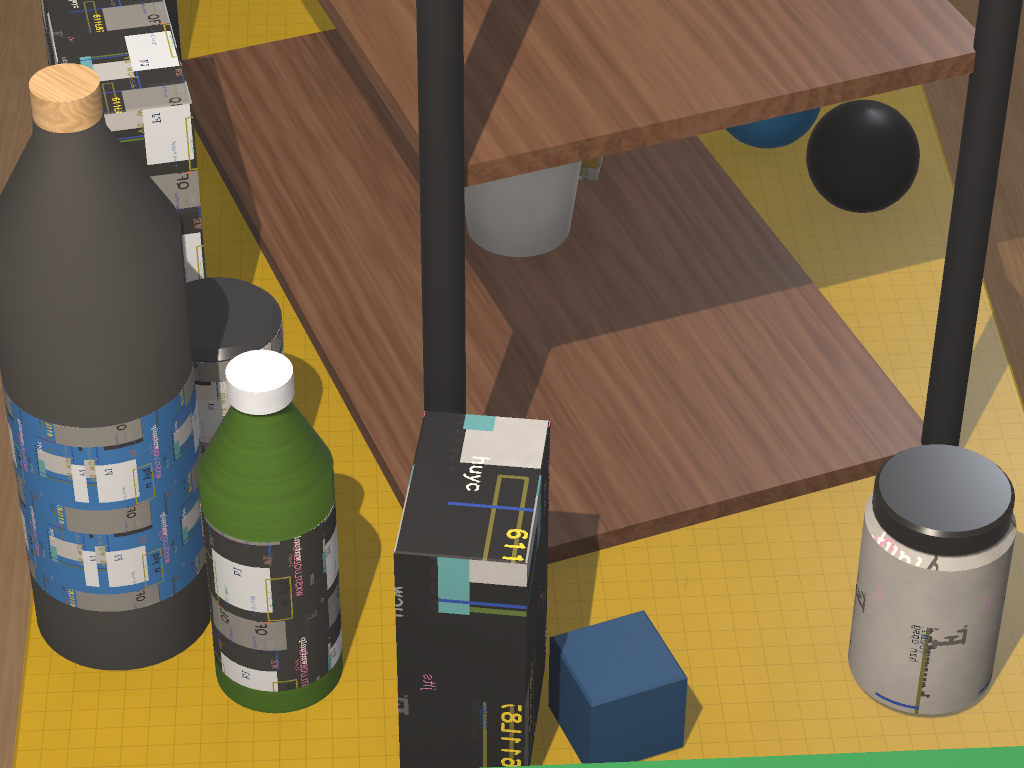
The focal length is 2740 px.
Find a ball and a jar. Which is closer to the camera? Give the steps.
Ball: pixel (862, 156), depth ≈ 158.3 cm
Jar: pixel (932, 579), depth ≈ 125.0 cm
Comparison: 125.0 < 158.3
Closer: jar
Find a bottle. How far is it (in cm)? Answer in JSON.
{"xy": [100, 388], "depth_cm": 122.1}
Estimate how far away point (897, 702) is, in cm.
130.5
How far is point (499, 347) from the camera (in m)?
1.510
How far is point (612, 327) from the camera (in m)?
1.525
